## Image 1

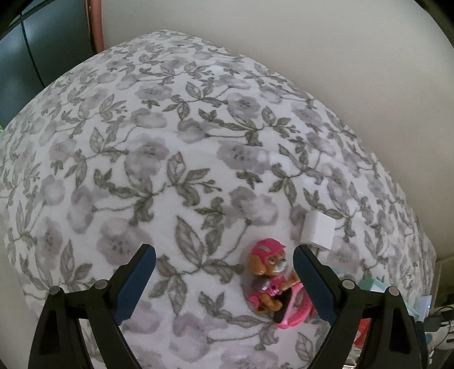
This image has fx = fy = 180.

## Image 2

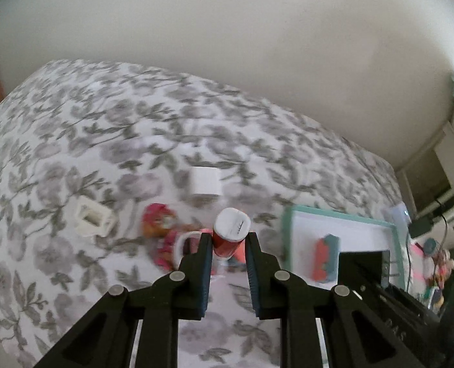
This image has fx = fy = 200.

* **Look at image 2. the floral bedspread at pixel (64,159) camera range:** 24cm
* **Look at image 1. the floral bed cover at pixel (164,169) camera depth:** 23cm
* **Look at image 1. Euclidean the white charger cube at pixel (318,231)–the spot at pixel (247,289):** 11cm
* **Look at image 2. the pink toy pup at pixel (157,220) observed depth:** 21cm
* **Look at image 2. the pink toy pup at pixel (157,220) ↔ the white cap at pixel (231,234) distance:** 13cm
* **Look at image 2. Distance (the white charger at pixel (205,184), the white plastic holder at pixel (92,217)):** 16cm
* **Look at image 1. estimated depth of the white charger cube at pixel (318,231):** 20cm
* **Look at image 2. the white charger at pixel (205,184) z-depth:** 26cm
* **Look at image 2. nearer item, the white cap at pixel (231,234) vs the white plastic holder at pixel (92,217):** the white cap
